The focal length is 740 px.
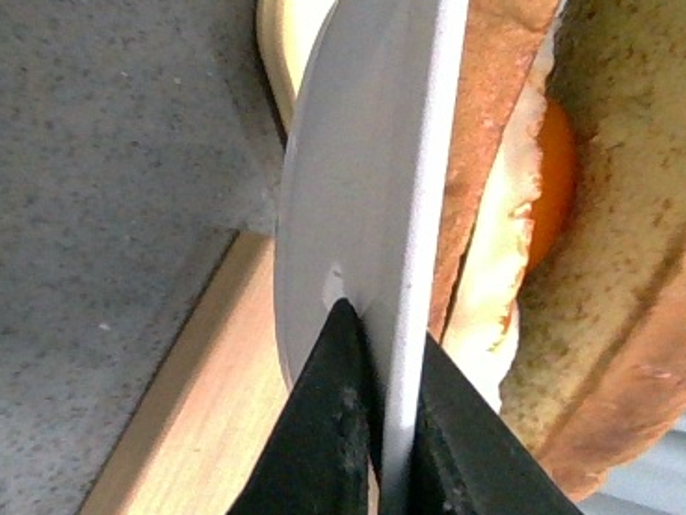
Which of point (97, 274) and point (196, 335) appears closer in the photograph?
point (97, 274)

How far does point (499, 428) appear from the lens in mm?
77

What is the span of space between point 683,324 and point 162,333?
0.178 metres

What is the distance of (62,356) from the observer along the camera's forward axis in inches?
8.52

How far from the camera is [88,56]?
205 millimetres

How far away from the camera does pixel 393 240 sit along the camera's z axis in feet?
0.264

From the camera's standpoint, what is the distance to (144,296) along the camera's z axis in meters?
0.249

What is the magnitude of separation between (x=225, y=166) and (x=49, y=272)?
0.324 feet

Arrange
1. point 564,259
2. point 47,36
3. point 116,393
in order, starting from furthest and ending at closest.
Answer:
point 116,393 → point 47,36 → point 564,259

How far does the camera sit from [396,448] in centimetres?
7.7

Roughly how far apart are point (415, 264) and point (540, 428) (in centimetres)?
9.8

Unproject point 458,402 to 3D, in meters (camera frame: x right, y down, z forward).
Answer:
(0.012, 0.015, 0.080)

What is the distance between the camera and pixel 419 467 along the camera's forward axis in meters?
0.075

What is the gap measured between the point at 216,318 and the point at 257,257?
3.3cm

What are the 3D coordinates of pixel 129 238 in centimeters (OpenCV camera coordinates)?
(-6.9, -0.6, 23.7)

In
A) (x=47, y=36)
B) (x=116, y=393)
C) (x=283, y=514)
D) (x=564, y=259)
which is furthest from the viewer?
(x=116, y=393)

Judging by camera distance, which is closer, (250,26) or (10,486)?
(10,486)

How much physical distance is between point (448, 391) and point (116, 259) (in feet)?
0.568

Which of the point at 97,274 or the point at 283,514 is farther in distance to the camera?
the point at 97,274

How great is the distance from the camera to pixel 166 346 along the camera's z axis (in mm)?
267

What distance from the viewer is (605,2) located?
0.145 metres

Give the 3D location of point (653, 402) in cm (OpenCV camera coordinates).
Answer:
(5.9, 2.8, 14.9)

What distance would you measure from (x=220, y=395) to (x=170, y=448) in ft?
0.110
